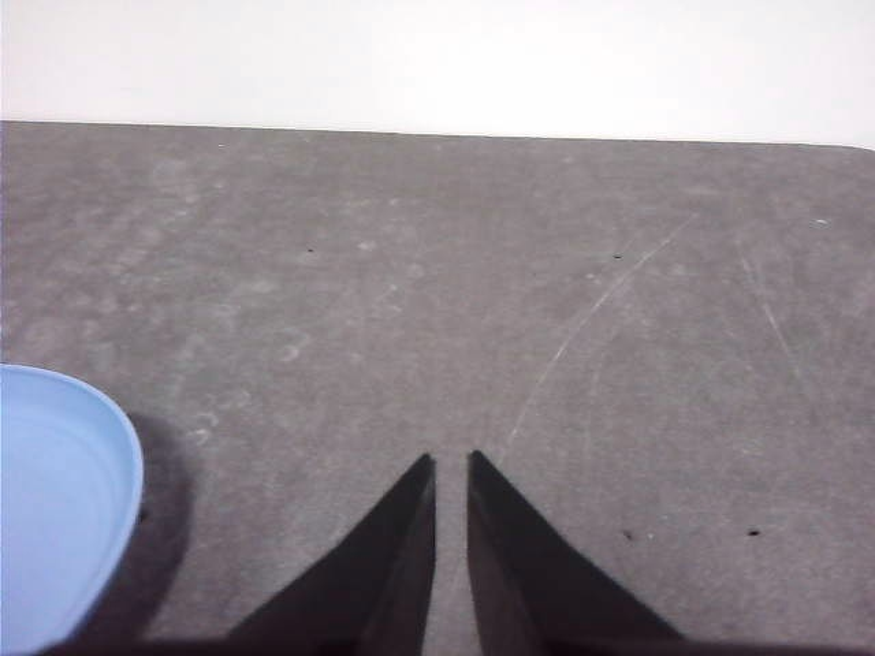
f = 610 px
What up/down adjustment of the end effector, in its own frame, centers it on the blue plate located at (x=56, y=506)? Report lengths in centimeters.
down 8.4
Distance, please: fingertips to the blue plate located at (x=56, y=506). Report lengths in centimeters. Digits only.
20.5
